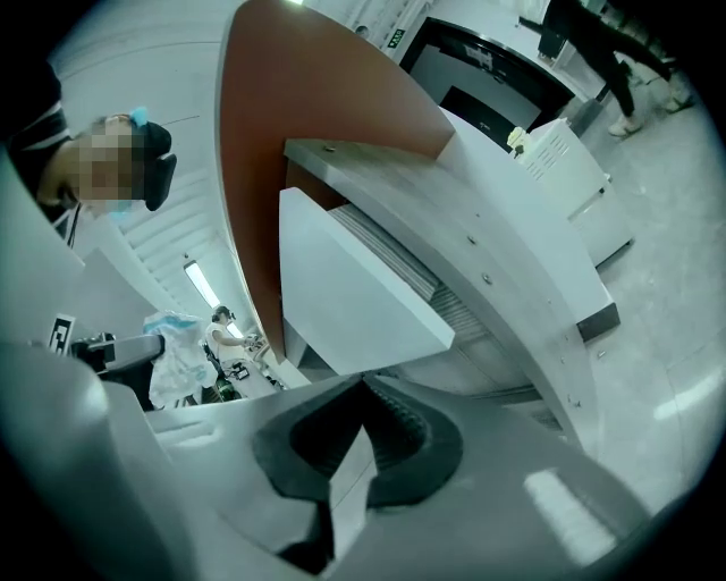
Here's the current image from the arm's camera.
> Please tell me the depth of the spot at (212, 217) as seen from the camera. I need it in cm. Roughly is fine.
The spot at (212, 217) sits about 176 centimetres away.
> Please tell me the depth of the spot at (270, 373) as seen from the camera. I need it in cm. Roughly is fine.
The spot at (270, 373) sits about 148 centimetres away.
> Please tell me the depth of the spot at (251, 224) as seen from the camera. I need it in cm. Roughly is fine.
The spot at (251, 224) sits about 12 centimetres away.
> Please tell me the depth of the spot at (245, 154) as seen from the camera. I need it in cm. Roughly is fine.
The spot at (245, 154) sits about 8 centimetres away.
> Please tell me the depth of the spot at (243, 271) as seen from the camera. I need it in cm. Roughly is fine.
The spot at (243, 271) sits about 15 centimetres away.
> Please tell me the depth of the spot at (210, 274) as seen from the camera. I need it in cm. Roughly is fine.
The spot at (210, 274) sits about 229 centimetres away.
